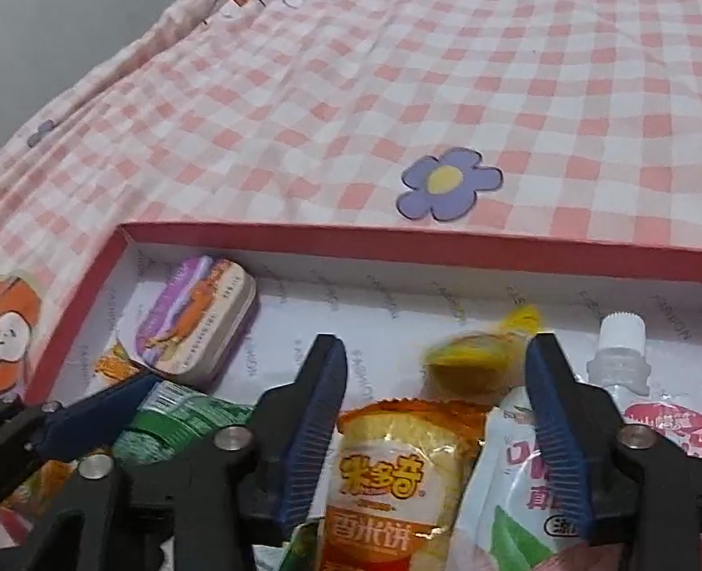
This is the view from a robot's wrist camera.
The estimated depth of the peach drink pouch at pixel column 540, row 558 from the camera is 3.6in.
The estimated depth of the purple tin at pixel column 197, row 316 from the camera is 7.8in.
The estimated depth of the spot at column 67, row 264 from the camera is 11.2in.
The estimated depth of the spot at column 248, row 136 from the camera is 12.1in.
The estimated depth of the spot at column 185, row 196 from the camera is 11.2in.
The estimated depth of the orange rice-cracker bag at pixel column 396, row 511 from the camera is 4.8in.
